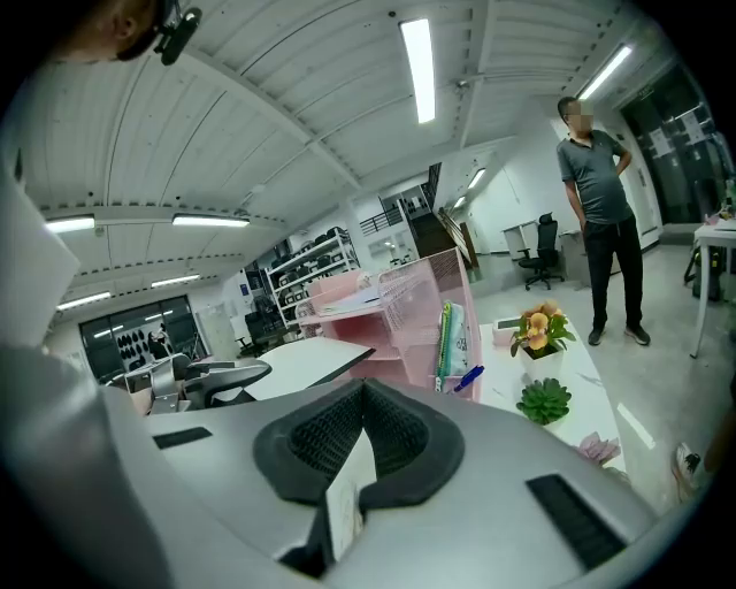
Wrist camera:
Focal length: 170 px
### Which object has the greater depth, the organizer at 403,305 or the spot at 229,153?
Comparing the organizer at 403,305 with the spot at 229,153, the object at greater depth is the spot at 229,153.

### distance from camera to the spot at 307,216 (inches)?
The range from the camera to the spot at 307,216 is 139.0 in.

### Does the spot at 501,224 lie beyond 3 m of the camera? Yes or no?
yes

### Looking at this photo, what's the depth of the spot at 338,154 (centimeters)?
Relative to the camera, the spot at 338,154 sits at a depth of 221.5 cm.

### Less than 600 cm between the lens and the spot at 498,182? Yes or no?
yes

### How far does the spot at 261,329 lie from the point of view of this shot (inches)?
The spot at 261,329 has a depth from the camera of 138.7 in.

